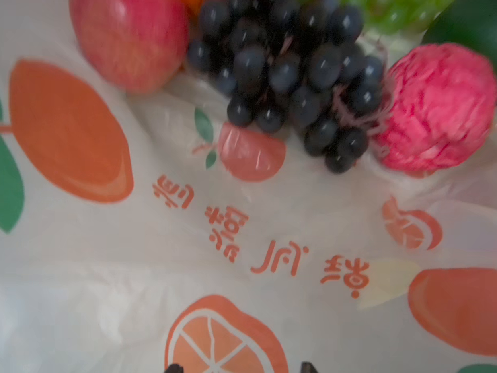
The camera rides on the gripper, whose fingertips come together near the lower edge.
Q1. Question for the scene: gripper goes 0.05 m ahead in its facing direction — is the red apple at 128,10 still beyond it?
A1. Yep.

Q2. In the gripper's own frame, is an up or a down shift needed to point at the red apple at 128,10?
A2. Move the gripper up.

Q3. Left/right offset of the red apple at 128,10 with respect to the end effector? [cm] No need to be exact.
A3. Maybe 6 cm left.

